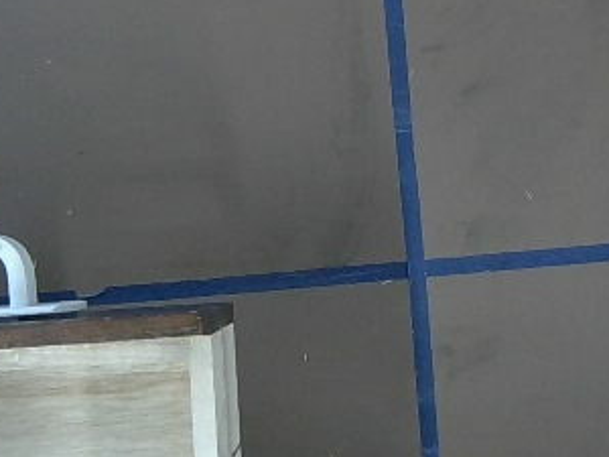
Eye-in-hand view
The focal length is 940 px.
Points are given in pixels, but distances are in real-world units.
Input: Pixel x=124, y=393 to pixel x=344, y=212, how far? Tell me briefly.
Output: Close to 16.7 centimetres.
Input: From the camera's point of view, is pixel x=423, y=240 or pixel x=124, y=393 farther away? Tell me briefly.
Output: Pixel x=423, y=240 is deeper.
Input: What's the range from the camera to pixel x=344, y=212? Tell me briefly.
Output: 52.1 centimetres or so.
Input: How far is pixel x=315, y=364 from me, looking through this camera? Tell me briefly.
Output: About 52.8 centimetres.
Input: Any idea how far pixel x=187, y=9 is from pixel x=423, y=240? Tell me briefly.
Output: Approximately 18.0 centimetres.
